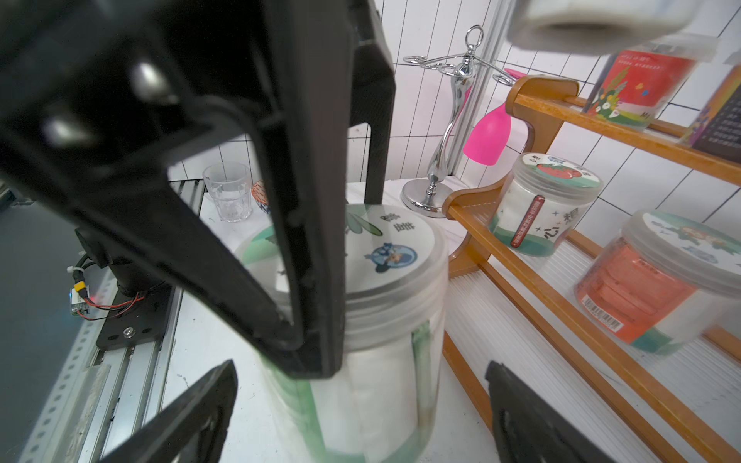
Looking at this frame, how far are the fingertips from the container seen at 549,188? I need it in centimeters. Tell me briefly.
The container seen at 549,188 is 26.8cm away.

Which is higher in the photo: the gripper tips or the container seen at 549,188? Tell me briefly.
In the photo, the container seen at 549,188 appears higher than the gripper tips.

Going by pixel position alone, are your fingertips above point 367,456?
Yes.

